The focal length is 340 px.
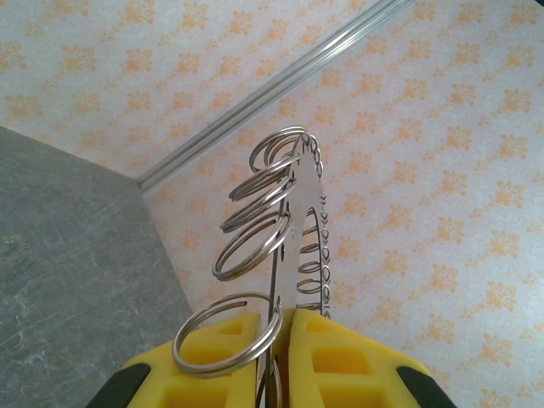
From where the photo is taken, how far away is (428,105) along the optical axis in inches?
27.81

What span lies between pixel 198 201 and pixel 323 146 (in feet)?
1.088

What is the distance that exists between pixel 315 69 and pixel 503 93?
39.5 cm

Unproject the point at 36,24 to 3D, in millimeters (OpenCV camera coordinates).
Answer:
(-318, -248, 455)

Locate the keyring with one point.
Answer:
(297, 212)

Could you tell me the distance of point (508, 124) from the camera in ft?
2.127

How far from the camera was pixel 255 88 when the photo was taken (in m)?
0.803

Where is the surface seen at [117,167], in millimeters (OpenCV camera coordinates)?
(-353, -89, 783)

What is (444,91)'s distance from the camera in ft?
2.300

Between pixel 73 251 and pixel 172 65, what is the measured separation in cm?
37.3

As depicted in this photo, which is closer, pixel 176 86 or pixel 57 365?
pixel 57 365

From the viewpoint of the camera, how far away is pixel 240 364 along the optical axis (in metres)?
0.064

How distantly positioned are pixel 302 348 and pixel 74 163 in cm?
69.1

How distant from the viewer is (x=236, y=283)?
0.757 meters

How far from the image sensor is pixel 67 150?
64.6 cm

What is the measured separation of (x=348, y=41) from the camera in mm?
777

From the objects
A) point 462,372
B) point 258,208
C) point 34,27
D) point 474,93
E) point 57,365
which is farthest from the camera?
point 474,93
